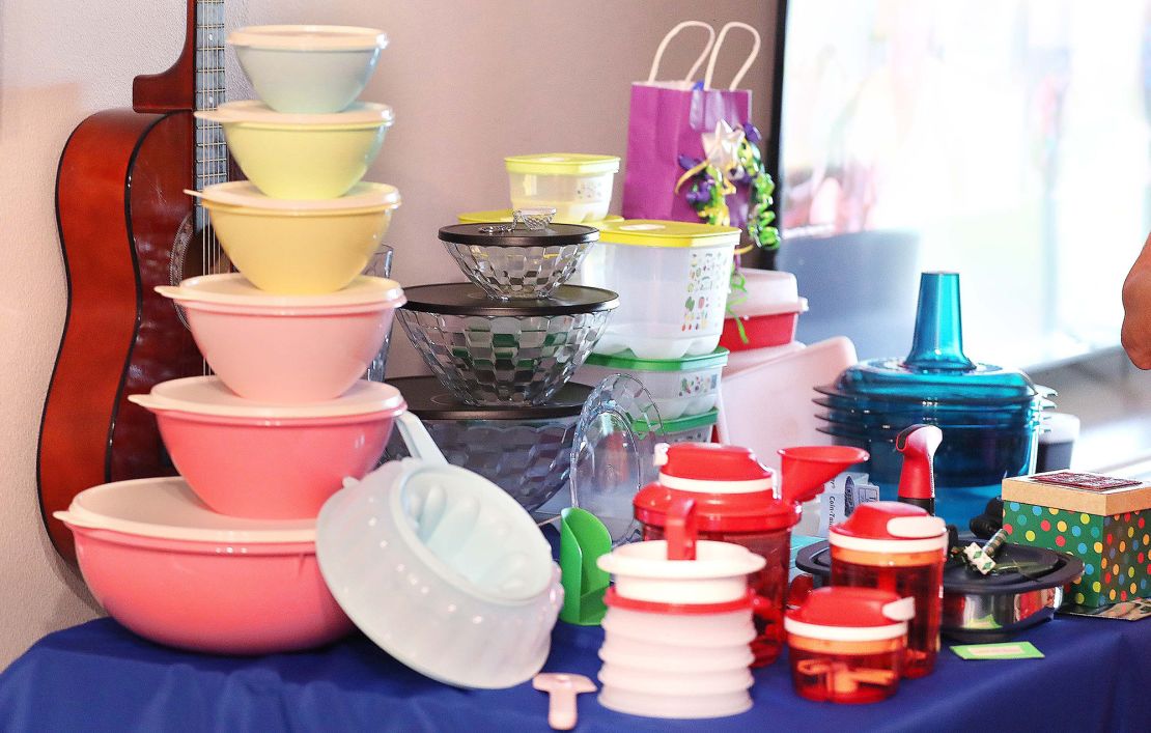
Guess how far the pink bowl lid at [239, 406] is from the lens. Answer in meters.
Roughly 2.14 m
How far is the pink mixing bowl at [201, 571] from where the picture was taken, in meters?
Roughly 2.10 m
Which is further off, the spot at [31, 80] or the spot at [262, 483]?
The spot at [31, 80]
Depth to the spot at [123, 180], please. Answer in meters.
Roughly 2.46 m
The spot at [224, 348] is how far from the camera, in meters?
Roughly 2.16 m
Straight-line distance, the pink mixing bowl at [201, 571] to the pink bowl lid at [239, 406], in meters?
Roughly 0.17 m
